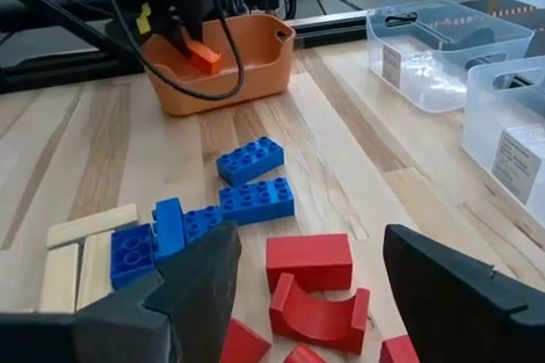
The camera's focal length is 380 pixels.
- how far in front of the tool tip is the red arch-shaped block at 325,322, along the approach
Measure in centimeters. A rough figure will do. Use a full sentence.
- Along where the gripper points, the separation between its tips and the red arch-shaped block at 325,322 is 10 cm.
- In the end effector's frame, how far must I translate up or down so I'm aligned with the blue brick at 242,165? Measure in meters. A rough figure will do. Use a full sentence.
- The up/down move of the end effector in its own frame that lines it up with the blue brick at 242,165 is 0.07 m down.
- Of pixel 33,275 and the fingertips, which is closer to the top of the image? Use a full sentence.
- The fingertips are closer to the top edge than pixel 33,275.
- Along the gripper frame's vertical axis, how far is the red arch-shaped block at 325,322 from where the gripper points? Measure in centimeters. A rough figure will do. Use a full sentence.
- The TCP, moving up or down in the gripper's own frame to center on the red arch-shaped block at 325,322, needs to go 12 cm down.
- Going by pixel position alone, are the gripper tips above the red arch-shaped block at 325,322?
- Yes.
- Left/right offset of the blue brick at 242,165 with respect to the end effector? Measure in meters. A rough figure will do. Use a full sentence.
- Compared with the fingertips, the blue brick at 242,165 sits off to the side by 0.05 m to the left.
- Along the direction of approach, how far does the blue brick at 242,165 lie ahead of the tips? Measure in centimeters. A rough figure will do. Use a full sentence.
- The blue brick at 242,165 lies ahead of the gripper tips, along the gripper axis, by 26 cm.
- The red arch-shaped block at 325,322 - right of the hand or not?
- Yes.
